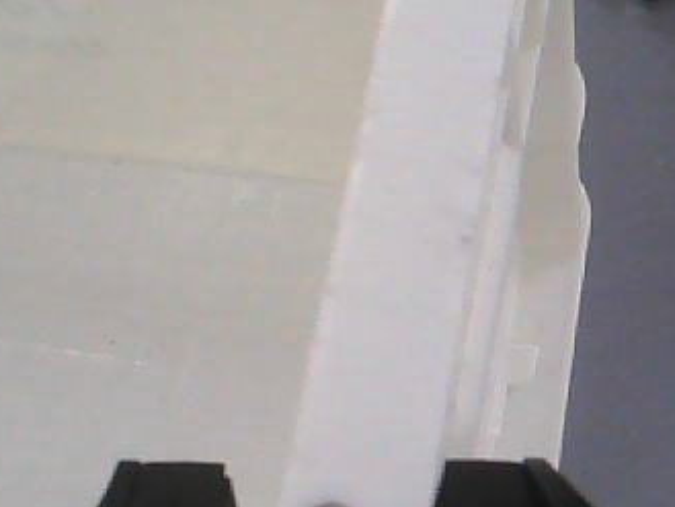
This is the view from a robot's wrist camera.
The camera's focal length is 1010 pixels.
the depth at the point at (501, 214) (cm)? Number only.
13

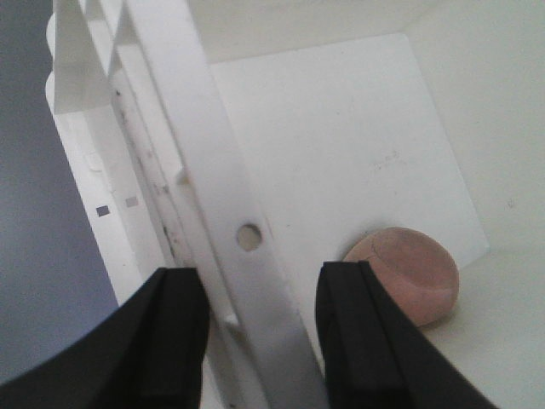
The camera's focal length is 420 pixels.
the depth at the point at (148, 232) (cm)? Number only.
23

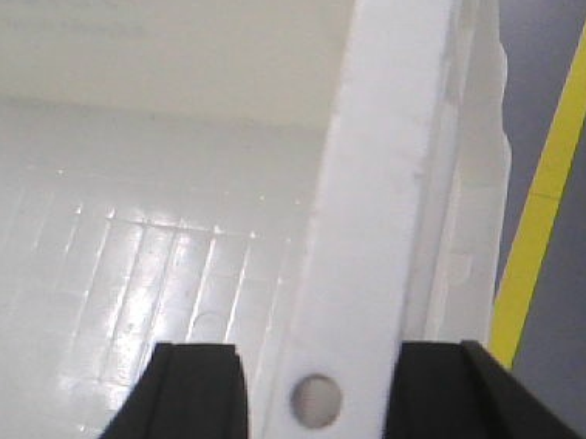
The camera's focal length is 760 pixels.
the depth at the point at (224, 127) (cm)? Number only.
37

